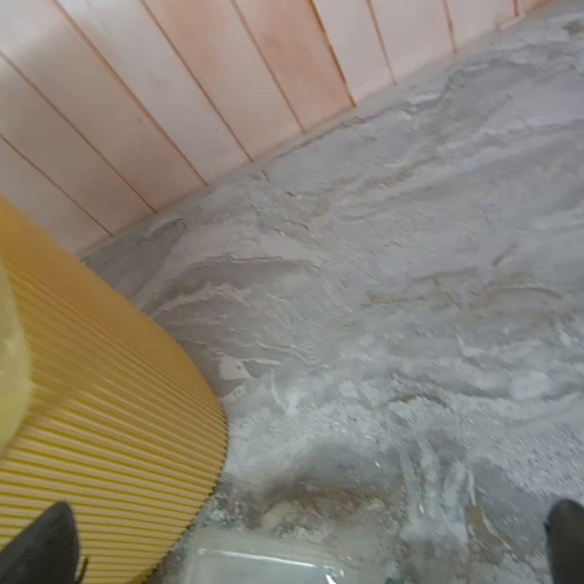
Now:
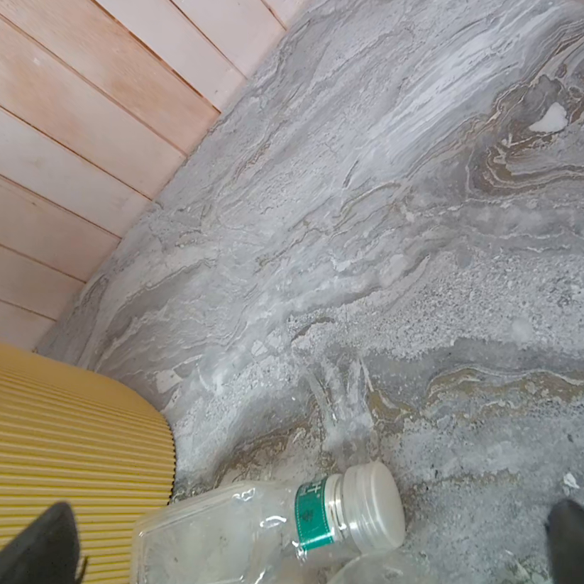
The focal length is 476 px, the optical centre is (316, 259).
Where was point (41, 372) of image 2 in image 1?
[132, 329]
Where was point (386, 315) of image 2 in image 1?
[508, 429]
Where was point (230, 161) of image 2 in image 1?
[358, 167]
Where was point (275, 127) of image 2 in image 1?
[422, 156]
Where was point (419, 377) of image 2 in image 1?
[533, 518]
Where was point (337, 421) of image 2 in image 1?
[424, 514]
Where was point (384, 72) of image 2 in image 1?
[569, 160]
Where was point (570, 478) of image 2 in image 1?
out of view
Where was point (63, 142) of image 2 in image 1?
[195, 73]
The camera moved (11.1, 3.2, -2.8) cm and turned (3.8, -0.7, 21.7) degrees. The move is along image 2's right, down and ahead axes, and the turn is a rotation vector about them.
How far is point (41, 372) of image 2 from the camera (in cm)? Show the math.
In image 1: (132, 329)
Lens distortion: small, but non-square pixels can throw off triangulation
Depth ≈ 35.6 cm
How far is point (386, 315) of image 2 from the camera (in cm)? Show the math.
In image 1: (508, 429)
Lens distortion: small, but non-square pixels can throw off triangulation
Depth ≈ 32.2 cm
